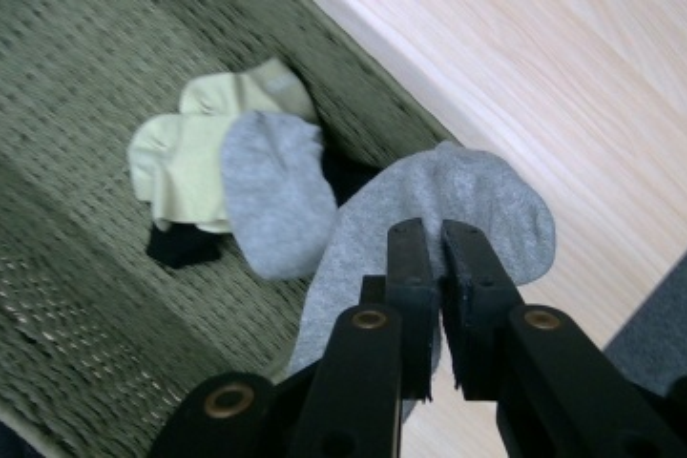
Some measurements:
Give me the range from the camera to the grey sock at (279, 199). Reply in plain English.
Relative to the camera, the grey sock at (279, 199) sits at a depth of 27.1 centimeters.

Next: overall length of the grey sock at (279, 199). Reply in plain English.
The estimated length of the grey sock at (279, 199) is 11.5 centimeters.

